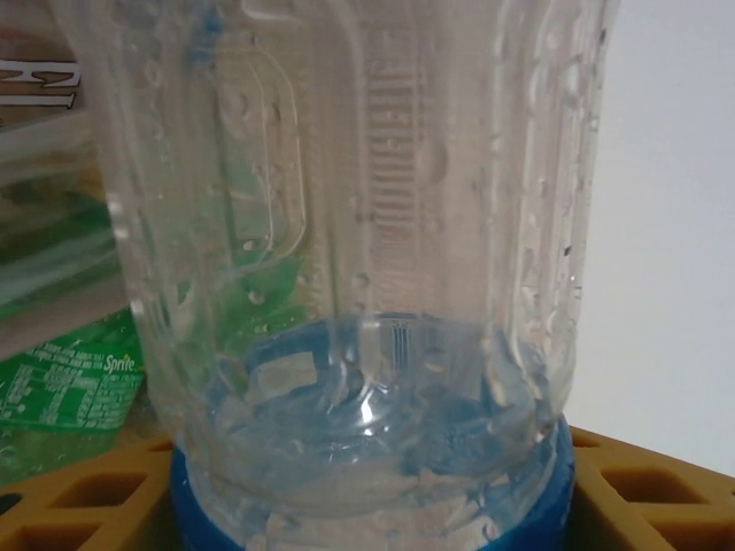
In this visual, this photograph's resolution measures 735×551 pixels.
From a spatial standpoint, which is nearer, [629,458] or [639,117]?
[629,458]

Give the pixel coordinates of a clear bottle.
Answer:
(368, 287)

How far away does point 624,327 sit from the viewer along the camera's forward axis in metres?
0.353

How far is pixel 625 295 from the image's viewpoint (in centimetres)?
34.4

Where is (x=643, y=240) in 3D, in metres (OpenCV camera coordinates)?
(0.202, -0.025, 0.322)

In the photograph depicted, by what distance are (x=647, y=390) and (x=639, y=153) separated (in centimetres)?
19.1

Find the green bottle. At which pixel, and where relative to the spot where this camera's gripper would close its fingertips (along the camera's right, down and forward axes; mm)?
(71, 388), offset (-89, -1, 41)

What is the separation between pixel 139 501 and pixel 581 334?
0.378m

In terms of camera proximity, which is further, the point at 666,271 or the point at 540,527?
the point at 666,271

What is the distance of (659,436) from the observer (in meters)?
0.372

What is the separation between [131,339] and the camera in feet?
0.507

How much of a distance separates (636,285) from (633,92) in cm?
13.7

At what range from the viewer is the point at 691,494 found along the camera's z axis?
62 millimetres

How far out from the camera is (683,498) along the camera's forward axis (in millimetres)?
63

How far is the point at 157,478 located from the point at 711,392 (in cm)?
40.2

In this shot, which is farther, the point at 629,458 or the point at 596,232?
the point at 596,232

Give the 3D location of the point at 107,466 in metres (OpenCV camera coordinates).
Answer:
(-0.041, 0.031, 0.073)

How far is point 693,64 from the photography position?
0.888ft

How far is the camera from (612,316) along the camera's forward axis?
35.5 centimetres
